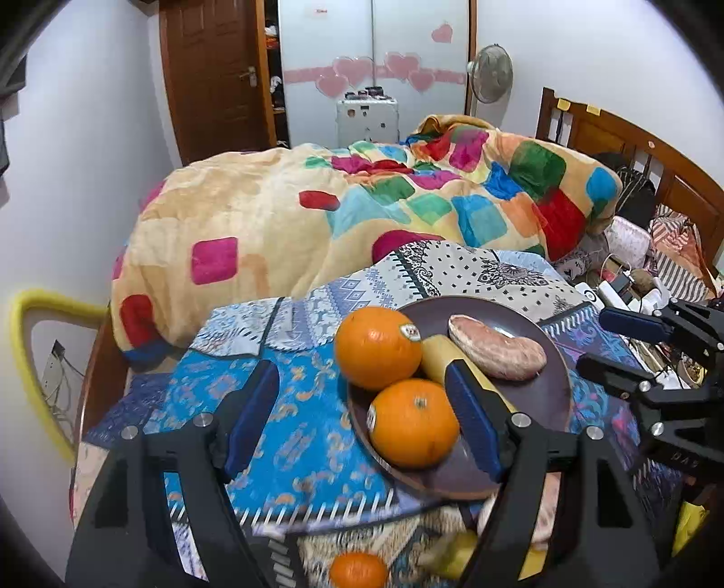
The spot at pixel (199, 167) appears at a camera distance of 58.8 centimeters.
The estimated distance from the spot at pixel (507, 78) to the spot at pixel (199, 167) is 176.5 centimeters.
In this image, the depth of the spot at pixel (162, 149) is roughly 169.6 centimeters.
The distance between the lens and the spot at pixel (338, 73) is 142.4 centimeters.
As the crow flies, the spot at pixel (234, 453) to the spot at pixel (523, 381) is 23.5 centimeters.
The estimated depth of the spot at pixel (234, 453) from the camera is 6.1 centimeters.
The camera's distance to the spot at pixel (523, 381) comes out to 21.0 centimeters.
